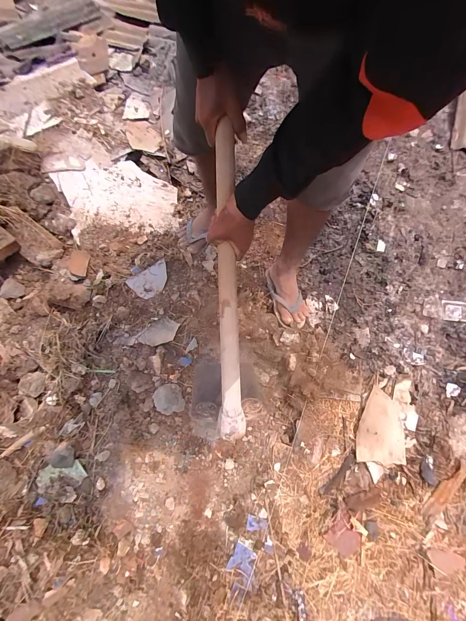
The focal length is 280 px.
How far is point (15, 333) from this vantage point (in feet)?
2.865

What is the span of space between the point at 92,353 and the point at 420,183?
58.28 inches

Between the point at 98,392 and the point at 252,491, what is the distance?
552mm

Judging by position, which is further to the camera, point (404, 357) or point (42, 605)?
point (404, 357)

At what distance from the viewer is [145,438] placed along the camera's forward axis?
0.897 m

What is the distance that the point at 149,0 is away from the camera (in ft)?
5.547

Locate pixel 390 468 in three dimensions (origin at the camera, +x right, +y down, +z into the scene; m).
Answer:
(0.472, 0.475, 0.852)

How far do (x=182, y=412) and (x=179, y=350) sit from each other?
0.207 m

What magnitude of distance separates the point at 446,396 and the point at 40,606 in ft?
4.179

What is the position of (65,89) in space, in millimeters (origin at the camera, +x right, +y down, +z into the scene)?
(-723, -956, 1224)

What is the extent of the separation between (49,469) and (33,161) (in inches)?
40.69

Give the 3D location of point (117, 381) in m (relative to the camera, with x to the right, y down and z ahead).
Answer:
(-0.368, 0.228, 0.907)

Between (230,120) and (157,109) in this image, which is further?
(157,109)

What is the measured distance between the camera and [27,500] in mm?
755

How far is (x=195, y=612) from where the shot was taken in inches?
29.41

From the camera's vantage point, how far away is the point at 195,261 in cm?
104.4

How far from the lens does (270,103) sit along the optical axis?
132.7 cm

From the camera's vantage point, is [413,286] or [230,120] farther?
[413,286]

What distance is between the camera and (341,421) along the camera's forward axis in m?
0.895

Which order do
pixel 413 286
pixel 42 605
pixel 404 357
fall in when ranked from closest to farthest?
pixel 42 605 < pixel 404 357 < pixel 413 286

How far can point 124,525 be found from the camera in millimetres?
827

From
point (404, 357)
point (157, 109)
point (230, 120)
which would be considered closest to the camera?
point (230, 120)

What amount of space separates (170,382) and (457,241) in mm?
1256
